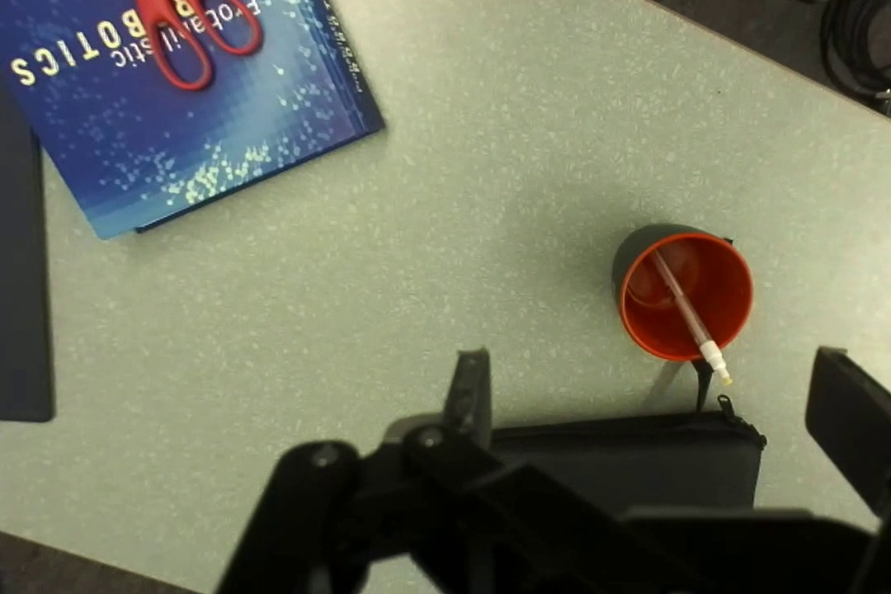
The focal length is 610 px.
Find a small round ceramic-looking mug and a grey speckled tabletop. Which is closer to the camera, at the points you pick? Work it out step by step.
Small round ceramic-looking mug: pixel (730, 289), depth ≈ 41.9 cm
Grey speckled tabletop: pixel (470, 248), depth ≈ 47.0 cm
Depths: 41.9 < 47.0
Closer to the camera: small round ceramic-looking mug
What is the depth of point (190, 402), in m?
0.50
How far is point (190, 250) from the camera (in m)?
0.47
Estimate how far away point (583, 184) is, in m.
0.46
